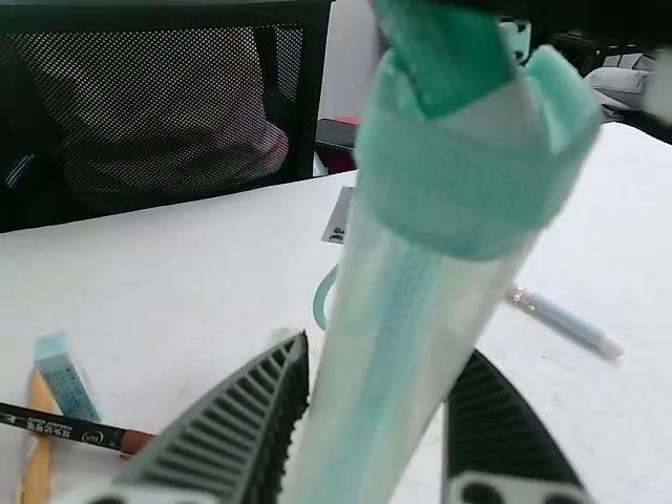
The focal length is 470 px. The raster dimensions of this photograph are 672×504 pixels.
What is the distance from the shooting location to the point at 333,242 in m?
0.419

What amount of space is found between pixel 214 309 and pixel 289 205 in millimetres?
156

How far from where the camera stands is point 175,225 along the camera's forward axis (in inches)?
18.27

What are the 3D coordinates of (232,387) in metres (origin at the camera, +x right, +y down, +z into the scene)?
(-0.024, 0.031, 0.108)

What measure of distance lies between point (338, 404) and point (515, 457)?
0.122 ft

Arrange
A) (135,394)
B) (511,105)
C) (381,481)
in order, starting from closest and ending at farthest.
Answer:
(511,105) < (381,481) < (135,394)

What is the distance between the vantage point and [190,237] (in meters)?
0.444

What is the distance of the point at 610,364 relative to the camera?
290mm

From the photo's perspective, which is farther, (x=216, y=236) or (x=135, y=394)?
(x=216, y=236)

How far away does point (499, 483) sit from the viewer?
81mm

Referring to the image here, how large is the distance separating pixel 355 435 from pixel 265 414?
0.069ft

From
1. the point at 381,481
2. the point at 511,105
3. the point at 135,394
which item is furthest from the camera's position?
the point at 135,394

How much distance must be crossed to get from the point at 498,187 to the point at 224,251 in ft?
1.219

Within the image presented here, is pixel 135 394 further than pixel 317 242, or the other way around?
pixel 317 242

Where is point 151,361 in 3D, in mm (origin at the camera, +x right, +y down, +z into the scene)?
(-126, 73, 322)

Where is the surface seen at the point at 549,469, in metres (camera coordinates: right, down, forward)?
(0.038, 0.039, 0.085)

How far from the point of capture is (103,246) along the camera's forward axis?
0.445 m

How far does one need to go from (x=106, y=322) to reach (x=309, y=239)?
17.5 cm

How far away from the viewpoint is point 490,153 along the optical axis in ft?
0.226

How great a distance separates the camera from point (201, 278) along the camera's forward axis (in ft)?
1.283

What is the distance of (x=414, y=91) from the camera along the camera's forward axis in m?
0.070

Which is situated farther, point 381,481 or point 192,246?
point 192,246

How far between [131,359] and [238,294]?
0.088 meters
